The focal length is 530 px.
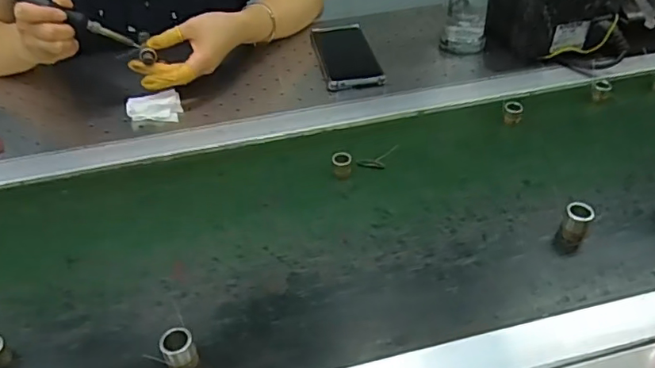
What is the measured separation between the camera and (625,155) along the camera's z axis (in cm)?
58.0

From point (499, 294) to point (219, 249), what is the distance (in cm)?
24.9

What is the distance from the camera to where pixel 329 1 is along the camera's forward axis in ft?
7.680

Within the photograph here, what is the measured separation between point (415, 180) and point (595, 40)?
35.5cm

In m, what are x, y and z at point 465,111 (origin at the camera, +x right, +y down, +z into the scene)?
(0.168, -0.089, 0.644)

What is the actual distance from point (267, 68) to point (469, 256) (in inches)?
15.59

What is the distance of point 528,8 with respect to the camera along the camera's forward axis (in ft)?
2.242

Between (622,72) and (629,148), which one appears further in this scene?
(622,72)

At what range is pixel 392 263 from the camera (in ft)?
1.526

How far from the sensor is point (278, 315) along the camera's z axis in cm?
42.8

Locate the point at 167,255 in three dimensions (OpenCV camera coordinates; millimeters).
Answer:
(-145, 65, 476)

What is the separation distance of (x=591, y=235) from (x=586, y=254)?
0.073ft

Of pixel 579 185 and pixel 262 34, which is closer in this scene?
pixel 579 185

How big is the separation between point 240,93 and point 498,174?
0.334 metres

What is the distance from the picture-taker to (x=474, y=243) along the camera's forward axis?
48.1 centimetres

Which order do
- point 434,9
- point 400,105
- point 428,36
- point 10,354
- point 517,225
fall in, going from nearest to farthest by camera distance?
point 10,354
point 517,225
point 400,105
point 428,36
point 434,9

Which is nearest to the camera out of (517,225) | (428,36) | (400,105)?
(517,225)

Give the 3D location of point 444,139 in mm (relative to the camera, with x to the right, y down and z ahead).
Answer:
(132, -50, 594)

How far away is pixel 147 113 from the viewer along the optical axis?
632 mm

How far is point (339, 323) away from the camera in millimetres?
420

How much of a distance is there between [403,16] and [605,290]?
0.567m

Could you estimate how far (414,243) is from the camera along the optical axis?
18.94 inches

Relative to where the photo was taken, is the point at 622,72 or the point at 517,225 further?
the point at 622,72
